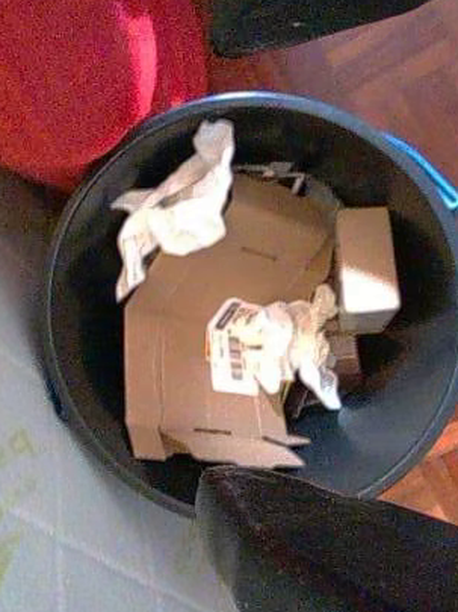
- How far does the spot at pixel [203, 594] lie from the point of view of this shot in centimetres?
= 50.5
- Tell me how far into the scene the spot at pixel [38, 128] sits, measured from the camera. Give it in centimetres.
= 33.5
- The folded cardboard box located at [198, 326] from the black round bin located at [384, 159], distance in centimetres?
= 21.1
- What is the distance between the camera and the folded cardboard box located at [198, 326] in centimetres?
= 53.2
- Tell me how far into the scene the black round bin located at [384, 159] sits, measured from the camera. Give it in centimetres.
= 41.8
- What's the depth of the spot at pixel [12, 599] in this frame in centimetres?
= 28.8
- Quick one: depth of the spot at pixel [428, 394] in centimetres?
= 43.1
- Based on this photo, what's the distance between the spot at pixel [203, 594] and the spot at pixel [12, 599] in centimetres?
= 25.1
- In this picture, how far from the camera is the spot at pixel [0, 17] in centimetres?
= 24.7
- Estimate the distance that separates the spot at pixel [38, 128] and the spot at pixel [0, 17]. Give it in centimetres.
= 9.2
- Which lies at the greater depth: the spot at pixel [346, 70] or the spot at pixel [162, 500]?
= spot at pixel [346, 70]
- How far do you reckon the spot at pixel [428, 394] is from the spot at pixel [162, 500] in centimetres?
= 20.1
